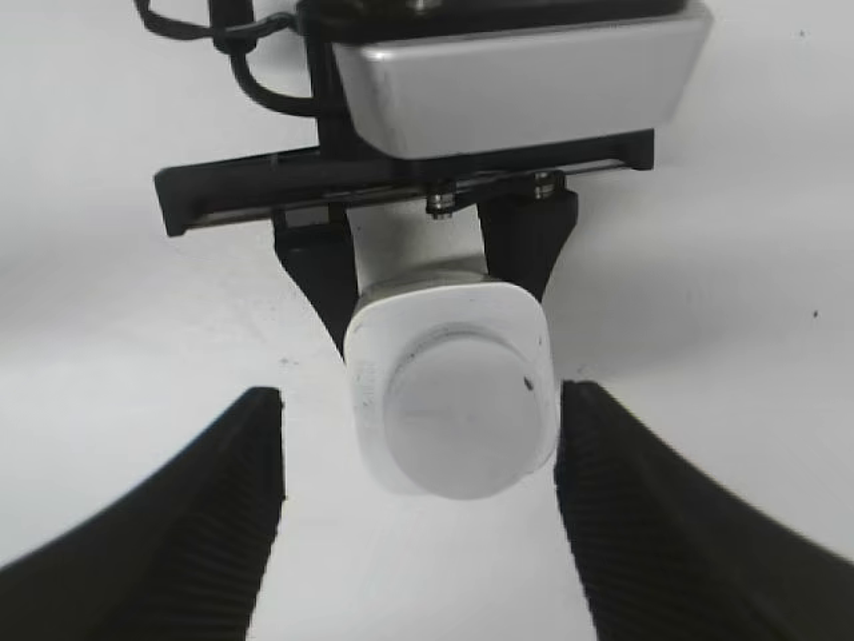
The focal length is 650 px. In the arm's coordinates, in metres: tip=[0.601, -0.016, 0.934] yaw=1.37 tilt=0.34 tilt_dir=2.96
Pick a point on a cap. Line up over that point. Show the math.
Cap: at (458, 411)
Going straight down, the gripper lands at: (422, 399)
Offset right in the picture ≈ 0.008 m
Offset up in the picture ≈ -0.003 m
Picture right, in the arm's axes = (cos(yaw), sin(yaw)) = (cos(1.37), sin(1.37)) = (0.199, 0.980)
Picture up, in the arm's axes = (-sin(yaw), cos(yaw)) = (-0.980, 0.199)
Move = offset right × picture right + offset up × picture up = 0.008 × (0.199, 0.980) + (-0.003) × (-0.980, 0.199) = (0.005, 0.007) m
Target = tip + move = (0.601, -0.016) + (0.005, 0.007) = (0.606, -0.009) m
Length of the move = √(0.005² + 0.007²) = 0.009 m
Lined up before the move (within 0.02 m)? 0.009 < 0.02, so yes
